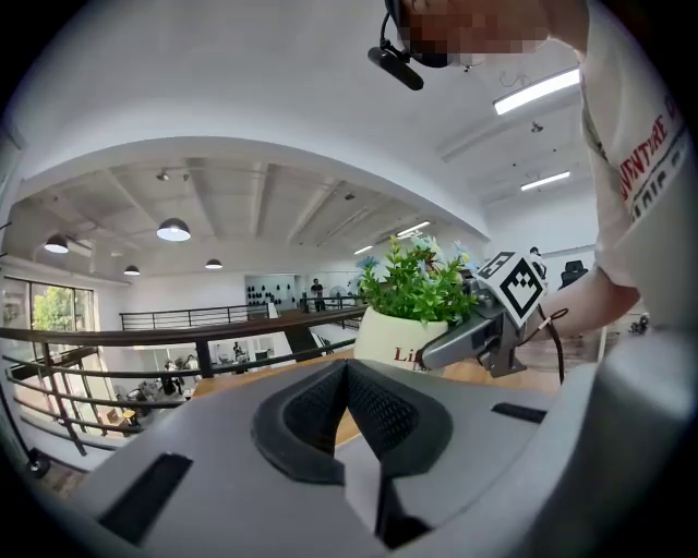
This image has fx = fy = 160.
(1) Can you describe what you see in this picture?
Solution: A gripper's dark jaws are in front of a potted plant with green leaves, with a person in a white shirt to the right and a bright, open two-level interior with railings and hanging lamps behind.
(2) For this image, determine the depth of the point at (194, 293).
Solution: ~14.4 feet
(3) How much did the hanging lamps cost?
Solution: I can't tell from the photo.
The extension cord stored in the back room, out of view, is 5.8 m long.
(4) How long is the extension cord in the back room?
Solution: The extension cord is 5.8 m long.
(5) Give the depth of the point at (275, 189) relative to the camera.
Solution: ~11.0 feet
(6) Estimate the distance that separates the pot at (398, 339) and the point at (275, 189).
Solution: ~13.9 feet
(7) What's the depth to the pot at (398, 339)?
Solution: ~0.5 feet
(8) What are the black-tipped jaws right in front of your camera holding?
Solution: Nothing
